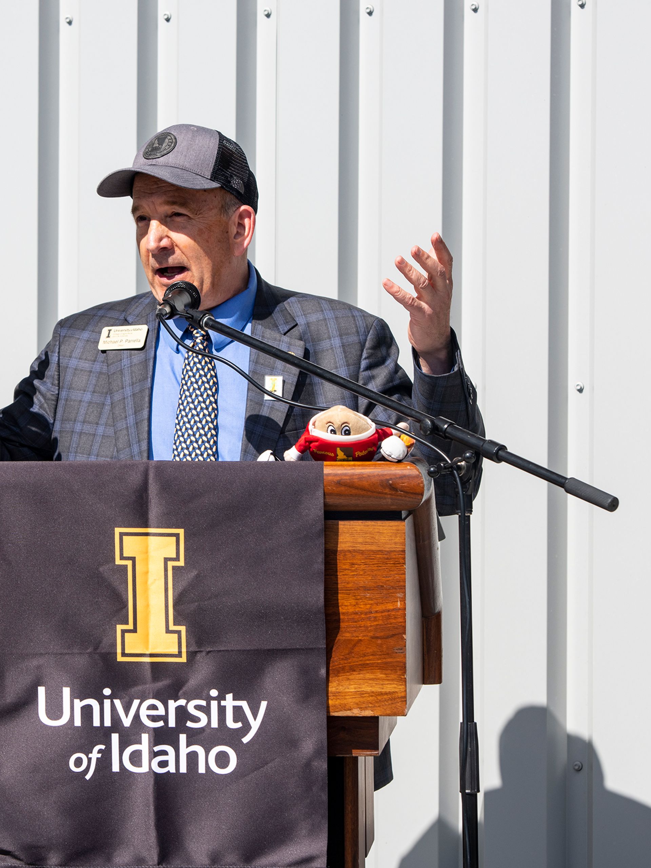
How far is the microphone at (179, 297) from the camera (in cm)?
534.3
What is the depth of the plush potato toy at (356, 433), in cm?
522.7
